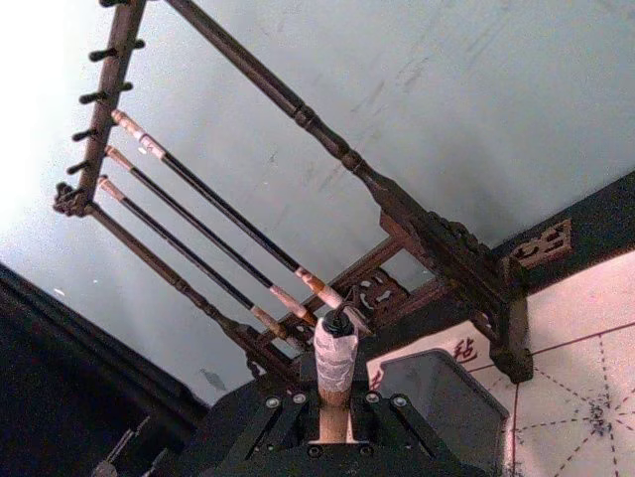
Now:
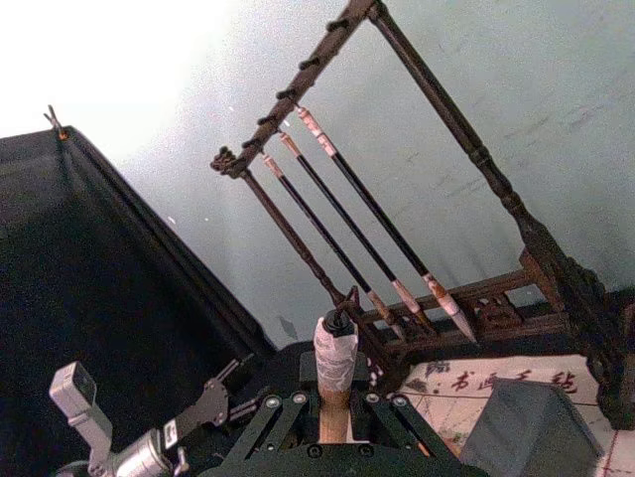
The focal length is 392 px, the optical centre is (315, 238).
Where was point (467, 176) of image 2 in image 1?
[330, 163]
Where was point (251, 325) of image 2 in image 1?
[174, 387]
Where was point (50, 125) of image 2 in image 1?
out of view
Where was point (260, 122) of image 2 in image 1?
[76, 138]
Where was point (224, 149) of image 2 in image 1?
[62, 185]
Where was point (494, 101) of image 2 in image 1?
[330, 77]
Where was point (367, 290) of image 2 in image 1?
[250, 307]
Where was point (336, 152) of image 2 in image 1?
[166, 153]
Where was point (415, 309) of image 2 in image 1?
[301, 313]
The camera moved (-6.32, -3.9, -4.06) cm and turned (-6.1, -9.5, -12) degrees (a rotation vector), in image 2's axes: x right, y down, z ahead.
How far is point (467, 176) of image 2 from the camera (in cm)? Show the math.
In image 1: (330, 163)
Lens distortion: small
Corrected for the turn = (330, 163) rotated by (6.1, 9.5, 12) degrees = (418, 129)
Disparity in x = 418 - 467 = -49 px
Pixels from centre = 418 - 315 = 103 px
Depth = (focal length * move right - pixels from centre * move ahead) / disparity = (392 * (-6.32) - 103 * (-4.06)) / (-49) = (-2477.44 - (-418.18)) / (-49) = -2059.26 / (-49) = 42.0 cm
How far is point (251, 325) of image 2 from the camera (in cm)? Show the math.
In image 1: (174, 387)
Lens distortion: small
Corrected for the turn = (174, 387) rotated by (6.1, 9.5, 12) degrees = (225, 312)
Disparity in x = 225 - 251 = -26 px
Pixels from centre = 225 - 315 = -90 px
Depth = (focal length * move right - pixels from centre * move ahead) / disparity = (392 * (-6.32) - (-90) * (-4.06)) / (-26) = (-2477.44 - 365.4) / (-26) = -2842.84 / (-26) = 109.3 cm
